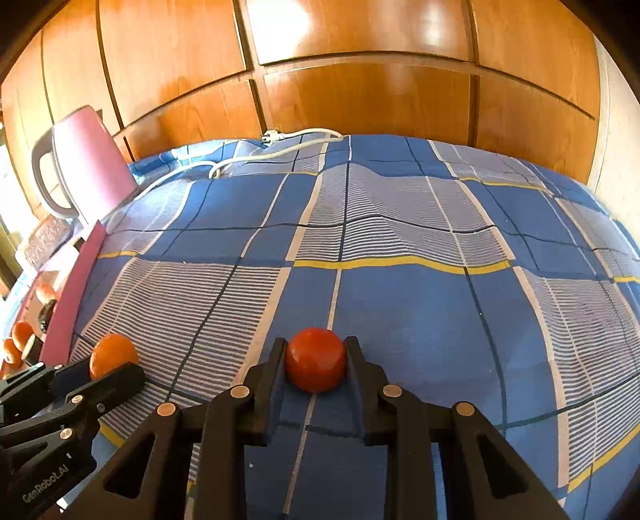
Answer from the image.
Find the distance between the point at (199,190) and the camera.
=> From the lens, the point at (199,190) is about 27.9 centimetres away.
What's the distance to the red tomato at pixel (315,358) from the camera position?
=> Along the camera's viewing axis, the red tomato at pixel (315,358) is 10.1 centimetres out.
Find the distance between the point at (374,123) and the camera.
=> In camera coordinates, the point at (374,123) has a depth of 35.5 centimetres.
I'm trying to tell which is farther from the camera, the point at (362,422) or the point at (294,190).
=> Checking the point at (362,422) against the point at (294,190), the farther from the camera turns out to be the point at (294,190).
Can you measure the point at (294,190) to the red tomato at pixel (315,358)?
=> The Euclidean distance from the point at (294,190) to the red tomato at pixel (315,358) measures 20.3 centimetres.
